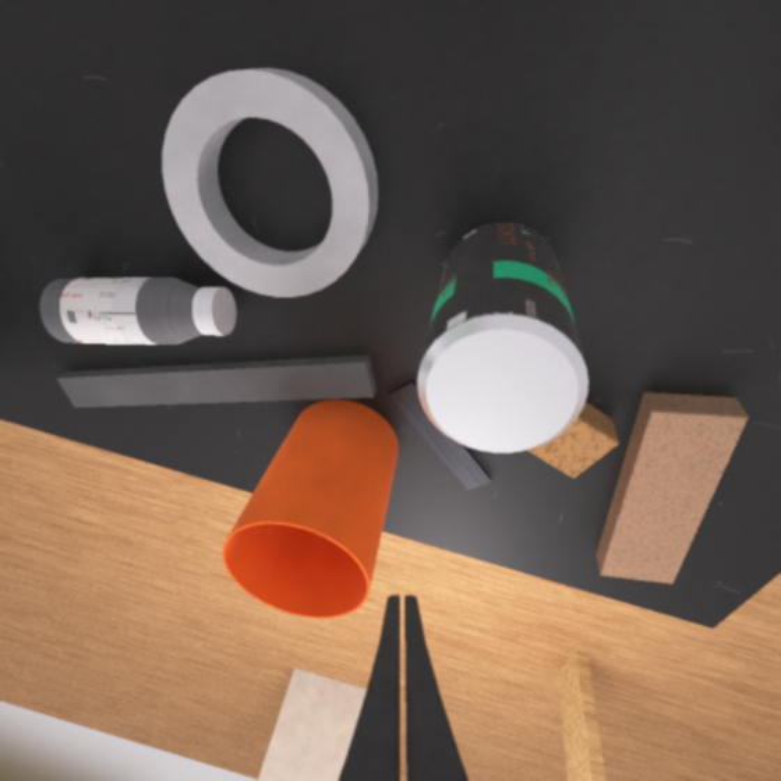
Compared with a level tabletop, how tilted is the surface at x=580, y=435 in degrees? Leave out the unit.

0

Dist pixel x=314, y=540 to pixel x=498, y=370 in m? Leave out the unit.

0.233

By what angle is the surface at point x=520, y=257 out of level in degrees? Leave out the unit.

90

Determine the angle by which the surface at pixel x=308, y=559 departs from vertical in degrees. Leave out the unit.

1

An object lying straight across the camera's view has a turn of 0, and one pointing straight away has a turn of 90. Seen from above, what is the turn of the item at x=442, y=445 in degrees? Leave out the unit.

53

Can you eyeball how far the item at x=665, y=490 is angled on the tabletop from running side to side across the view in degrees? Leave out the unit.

87

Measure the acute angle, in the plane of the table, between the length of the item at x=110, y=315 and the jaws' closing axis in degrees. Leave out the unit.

4

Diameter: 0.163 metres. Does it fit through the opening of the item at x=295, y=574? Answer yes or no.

No.

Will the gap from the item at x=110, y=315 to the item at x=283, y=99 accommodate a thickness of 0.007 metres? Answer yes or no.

Yes.

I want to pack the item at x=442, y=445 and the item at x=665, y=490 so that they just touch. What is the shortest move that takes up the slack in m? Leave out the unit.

0.090

